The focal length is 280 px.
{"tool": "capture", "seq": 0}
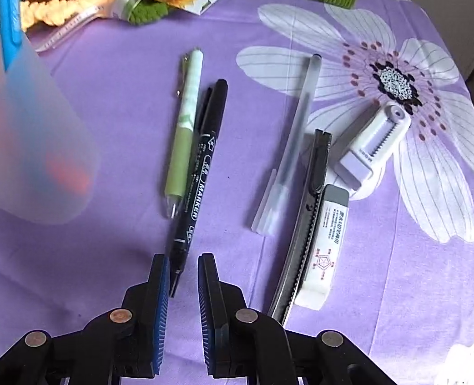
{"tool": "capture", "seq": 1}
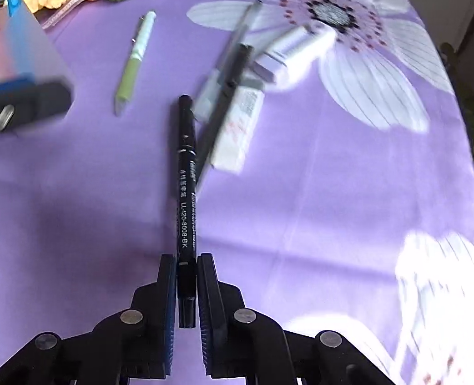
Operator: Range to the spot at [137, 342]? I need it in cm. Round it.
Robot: 7
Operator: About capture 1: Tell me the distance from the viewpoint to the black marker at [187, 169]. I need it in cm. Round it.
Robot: 15
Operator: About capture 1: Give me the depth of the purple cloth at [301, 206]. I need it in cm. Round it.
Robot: 15
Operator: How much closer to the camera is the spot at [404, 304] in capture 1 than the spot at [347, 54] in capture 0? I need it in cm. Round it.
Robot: 8
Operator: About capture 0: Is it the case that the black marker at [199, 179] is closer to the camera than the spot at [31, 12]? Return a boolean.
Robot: true
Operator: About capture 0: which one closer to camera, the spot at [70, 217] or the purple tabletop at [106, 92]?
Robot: spot at [70, 217]
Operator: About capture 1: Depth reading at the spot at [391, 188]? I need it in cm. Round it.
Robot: 15
